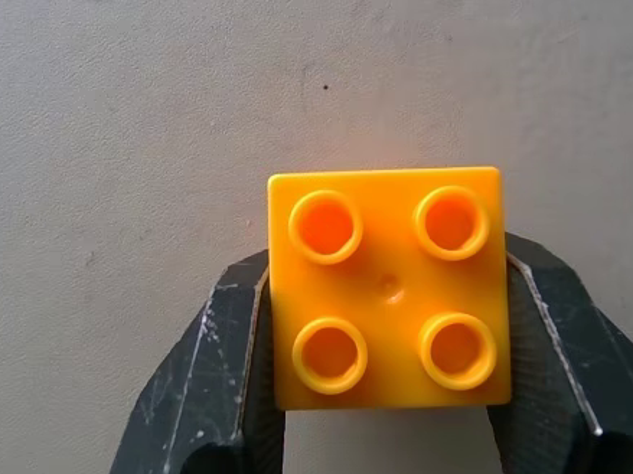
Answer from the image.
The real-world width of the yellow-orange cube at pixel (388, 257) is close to 3.4 cm.
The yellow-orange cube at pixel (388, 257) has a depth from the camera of 8.2 cm.
